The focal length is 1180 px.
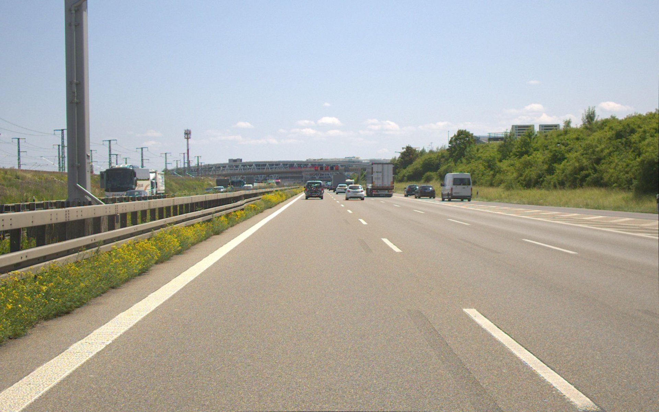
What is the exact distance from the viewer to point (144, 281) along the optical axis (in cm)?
1739

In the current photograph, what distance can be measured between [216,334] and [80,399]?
3542 mm

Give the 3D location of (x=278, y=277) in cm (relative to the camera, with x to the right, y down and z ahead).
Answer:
(-76, 116, 1819)

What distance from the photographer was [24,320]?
11.3m

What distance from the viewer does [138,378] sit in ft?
29.3

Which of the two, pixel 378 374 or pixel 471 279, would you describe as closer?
pixel 378 374

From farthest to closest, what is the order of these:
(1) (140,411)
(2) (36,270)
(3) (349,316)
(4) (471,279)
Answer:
1. (4) (471,279)
2. (3) (349,316)
3. (2) (36,270)
4. (1) (140,411)

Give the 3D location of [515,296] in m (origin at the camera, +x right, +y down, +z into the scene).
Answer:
(2.46, 1.23, 15.36)

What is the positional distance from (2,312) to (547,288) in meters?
8.36

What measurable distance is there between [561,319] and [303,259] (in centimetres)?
971

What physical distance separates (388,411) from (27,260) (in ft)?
20.8

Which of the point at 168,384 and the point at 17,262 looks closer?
the point at 168,384

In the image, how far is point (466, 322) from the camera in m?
12.5

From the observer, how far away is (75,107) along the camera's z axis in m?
24.5

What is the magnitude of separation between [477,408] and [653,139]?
235 feet

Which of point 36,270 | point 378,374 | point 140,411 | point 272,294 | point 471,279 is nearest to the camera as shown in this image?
point 140,411

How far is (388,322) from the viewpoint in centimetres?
1244

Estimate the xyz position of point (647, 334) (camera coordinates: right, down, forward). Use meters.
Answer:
(3.14, 1.30, 11.55)

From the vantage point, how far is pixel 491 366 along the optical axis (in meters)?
9.57

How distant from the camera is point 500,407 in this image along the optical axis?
7.86 metres

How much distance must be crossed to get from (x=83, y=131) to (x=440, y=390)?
17.3 m

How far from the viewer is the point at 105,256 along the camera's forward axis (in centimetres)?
1566
